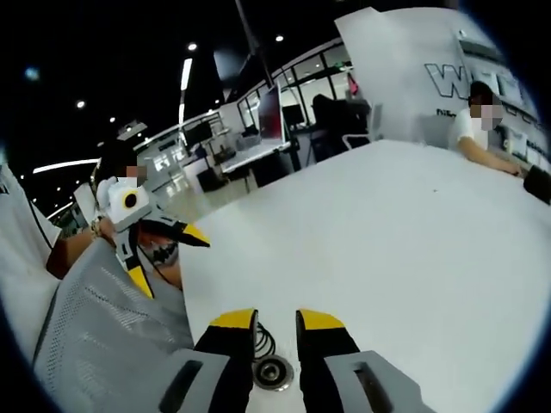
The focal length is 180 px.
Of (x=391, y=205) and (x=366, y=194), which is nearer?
(x=391, y=205)

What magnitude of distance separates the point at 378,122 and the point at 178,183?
445.4 cm

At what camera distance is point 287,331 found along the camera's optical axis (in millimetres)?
189

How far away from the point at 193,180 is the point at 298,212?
3.815m

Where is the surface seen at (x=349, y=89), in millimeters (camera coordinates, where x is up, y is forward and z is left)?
(1833, 1939, -1019)

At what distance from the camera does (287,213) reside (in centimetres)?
42.9

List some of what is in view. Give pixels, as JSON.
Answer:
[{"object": "rings", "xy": [263, 342]}]

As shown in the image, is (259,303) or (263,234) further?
(263,234)

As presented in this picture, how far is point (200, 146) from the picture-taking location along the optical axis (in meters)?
3.562

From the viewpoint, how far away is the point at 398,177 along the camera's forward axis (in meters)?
0.446

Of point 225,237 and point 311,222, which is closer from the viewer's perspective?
point 311,222

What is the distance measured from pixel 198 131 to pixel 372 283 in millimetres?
3965

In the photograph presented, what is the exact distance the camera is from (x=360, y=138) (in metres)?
1.595

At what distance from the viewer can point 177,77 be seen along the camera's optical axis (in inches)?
92.54

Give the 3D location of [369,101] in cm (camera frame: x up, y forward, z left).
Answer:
(158.5, 184.1, -123.7)

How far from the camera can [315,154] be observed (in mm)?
2049

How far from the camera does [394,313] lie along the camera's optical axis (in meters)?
0.163

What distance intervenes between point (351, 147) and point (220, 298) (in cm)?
185.9
